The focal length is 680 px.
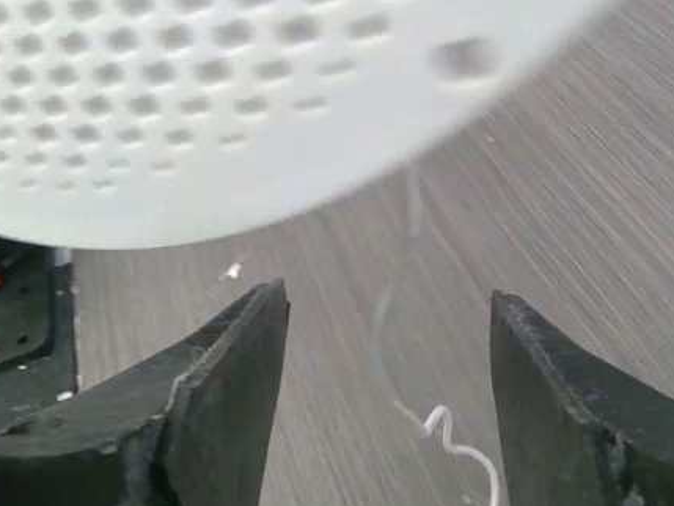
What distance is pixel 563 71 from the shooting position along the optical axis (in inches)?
18.67

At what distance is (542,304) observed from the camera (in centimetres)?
35.8

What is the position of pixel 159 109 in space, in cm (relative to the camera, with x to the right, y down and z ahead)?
(-1.7, -1.4, 6.7)

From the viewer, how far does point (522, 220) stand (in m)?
0.396

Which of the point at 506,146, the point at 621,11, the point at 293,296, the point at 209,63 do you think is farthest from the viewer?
the point at 621,11

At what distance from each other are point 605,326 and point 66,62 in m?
0.322

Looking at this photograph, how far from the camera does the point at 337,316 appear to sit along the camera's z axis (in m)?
0.384

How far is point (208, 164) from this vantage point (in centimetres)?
6.9

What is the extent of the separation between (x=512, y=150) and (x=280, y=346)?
32.3cm

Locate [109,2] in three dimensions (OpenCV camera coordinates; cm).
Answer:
(-2.1, -2.3, 6.3)

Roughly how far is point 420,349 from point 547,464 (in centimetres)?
27.1

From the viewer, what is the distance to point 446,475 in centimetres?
31.3

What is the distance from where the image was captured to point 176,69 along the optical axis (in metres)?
0.064

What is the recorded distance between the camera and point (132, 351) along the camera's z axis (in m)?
0.403

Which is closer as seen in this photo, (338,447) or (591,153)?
(338,447)

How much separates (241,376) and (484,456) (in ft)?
0.768

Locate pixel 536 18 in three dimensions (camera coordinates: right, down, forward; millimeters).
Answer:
(15, -17, 48)

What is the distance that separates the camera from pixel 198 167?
7.0 cm

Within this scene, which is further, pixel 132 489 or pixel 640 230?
pixel 640 230

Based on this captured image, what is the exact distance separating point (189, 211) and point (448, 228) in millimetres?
342

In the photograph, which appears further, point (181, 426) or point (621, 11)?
point (621, 11)

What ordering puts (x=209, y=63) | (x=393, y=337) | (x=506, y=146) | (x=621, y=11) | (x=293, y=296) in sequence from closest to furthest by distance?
(x=209, y=63), (x=393, y=337), (x=293, y=296), (x=506, y=146), (x=621, y=11)

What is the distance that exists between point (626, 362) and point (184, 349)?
27.7 centimetres
